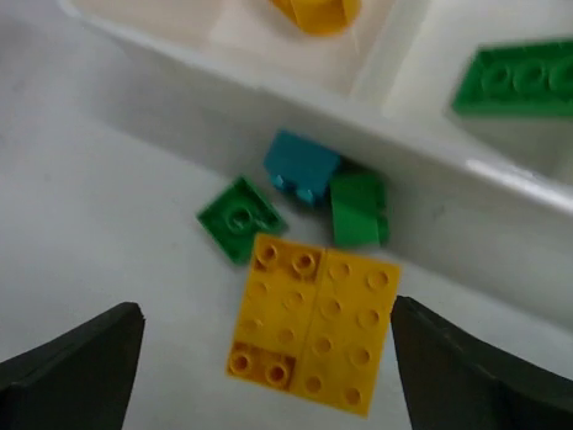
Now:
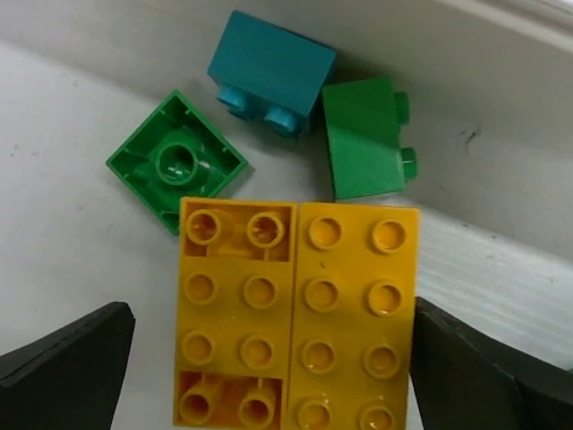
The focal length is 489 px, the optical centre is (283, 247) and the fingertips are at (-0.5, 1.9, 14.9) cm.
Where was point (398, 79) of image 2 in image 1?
[381, 174]
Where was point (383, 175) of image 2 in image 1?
[365, 233]
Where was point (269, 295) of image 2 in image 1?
[299, 303]
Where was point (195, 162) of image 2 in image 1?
[251, 219]
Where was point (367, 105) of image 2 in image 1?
[357, 190]
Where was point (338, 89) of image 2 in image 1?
[340, 178]
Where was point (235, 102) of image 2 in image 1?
[279, 183]
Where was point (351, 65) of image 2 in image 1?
[349, 163]
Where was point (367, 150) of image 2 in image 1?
[356, 217]
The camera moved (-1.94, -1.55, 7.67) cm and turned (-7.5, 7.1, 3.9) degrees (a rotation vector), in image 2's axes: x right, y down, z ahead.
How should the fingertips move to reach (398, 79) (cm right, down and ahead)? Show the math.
Same point in image 1: (381, 174)
Lens distortion: small
Without the rotation = (381, 174) rotated by (7.5, -7.1, -3.9) degrees = (314, 104)
Disparity in x = 314 − 398 = -84 px
Pixels from centre = 314 − 283 = 31 px
Depth = (focal length × move right − pixels from centre × move ahead) / disparity = (489 × (-1.94) − 31 × 7.67) / (-84) = (-948.66 − 237.77) / (-84) = -1186.43 / (-84) = 14.1 cm
Right of the camera = (x − centre x) × depth / focal length = (398 − 283) × 14.1 / 489 = 3.3 cm
Down from the camera = (y − centre y) × depth / focal length = (79 − 247) × 14.1 / 489 = -4.8 cm
Offset = (right, down, depth) − fingertips = (3.3, -4.8, 14.1) − (-0.5, 1.9, 14.9) = (3.8, -6.7, -0.8) cm
Would the fingertips close on that exact spot? no
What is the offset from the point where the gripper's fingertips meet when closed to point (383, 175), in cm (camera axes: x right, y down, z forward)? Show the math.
Same point in image 1: (365, 233)
Lens distortion: small
Without the rotation = (365, 233) rotated by (7.5, -7.1, -3.9) degrees = (301, 165)
Disparity in x = 301 − 383 = -82 px
Pixels from centre = 301 − 283 = 18 px
Depth = (focal length × move right − pixels from centre × move ahead) / disparity = (489 × (-1.94) − 18 × 7.67) / (-82) = (-948.66 − 138.06) / (-82) = -1086.72 / (-82) = 13.3 cm
Right of the camera = (x − centre x) × depth / focal length = (383 − 283) × 13.3 / 489 = 2.7 cm
Down from the camera = (y − centre y) × depth / focal length = (175 − 247) × 13.3 / 489 = -2.0 cm
Offset = (right, down, depth) − fingertips = (2.7, -2.0, 13.3) − (-0.5, 1.9, 14.9) = (3.2, -3.9, -1.6) cm
Would the fingertips close on that exact spot? no
